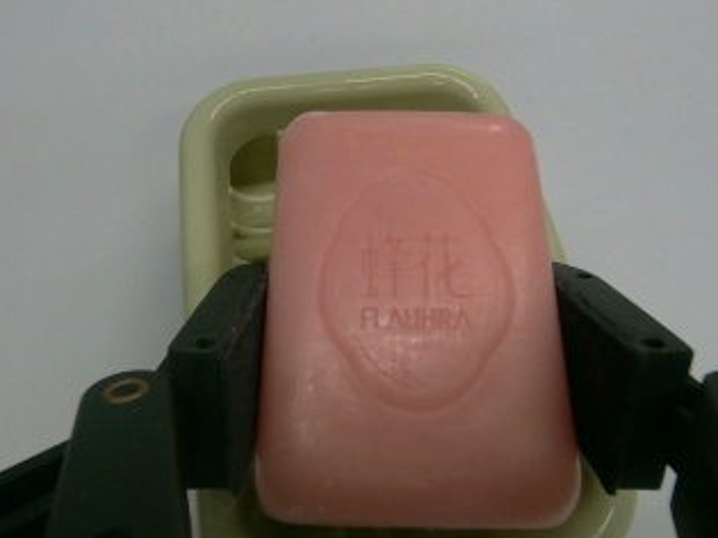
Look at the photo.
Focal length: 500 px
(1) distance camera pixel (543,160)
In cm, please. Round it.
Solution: It's 16cm away.
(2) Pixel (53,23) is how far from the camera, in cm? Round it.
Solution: Its depth is about 17cm.
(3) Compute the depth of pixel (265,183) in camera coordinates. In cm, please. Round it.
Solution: About 14cm from the camera.
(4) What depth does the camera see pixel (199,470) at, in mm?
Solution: Depth: 71mm.
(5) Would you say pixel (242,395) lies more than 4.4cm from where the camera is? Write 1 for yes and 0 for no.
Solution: 1
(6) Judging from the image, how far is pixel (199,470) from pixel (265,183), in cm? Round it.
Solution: Close to 9cm.
